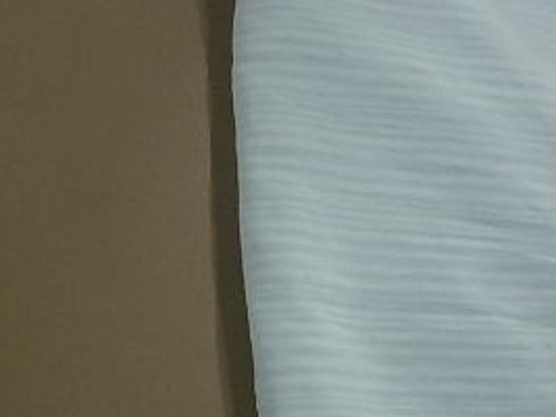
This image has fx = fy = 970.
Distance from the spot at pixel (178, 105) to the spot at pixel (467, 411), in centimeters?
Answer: 14.3
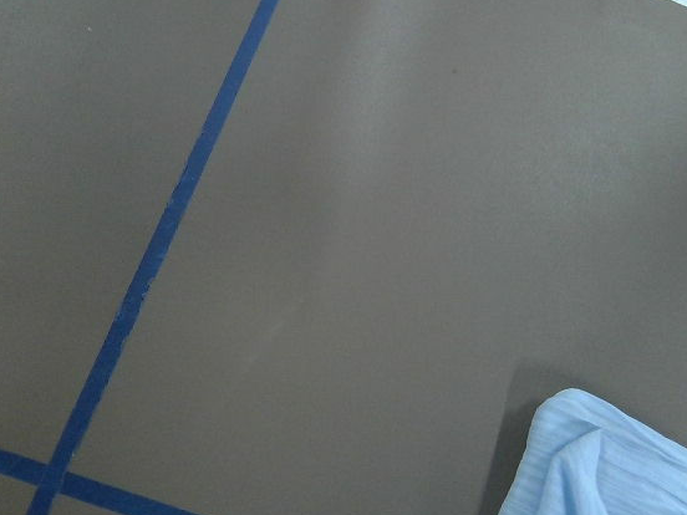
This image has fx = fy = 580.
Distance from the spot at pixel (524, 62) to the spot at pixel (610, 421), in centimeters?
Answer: 21.8
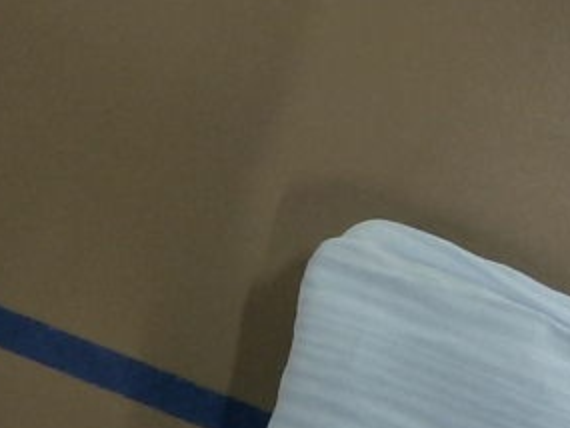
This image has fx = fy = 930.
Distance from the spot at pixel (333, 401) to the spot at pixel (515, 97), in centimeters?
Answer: 10.7
